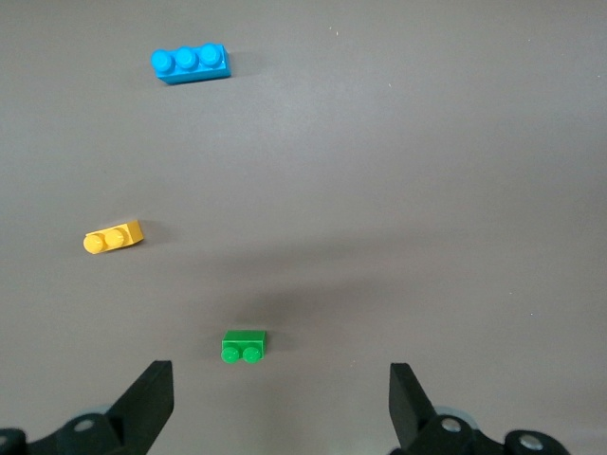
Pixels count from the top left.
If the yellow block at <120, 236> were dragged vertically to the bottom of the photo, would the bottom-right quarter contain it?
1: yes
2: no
2
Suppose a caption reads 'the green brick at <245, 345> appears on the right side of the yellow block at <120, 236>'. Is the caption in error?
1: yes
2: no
2
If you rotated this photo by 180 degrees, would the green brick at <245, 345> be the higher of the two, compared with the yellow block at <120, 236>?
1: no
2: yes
2
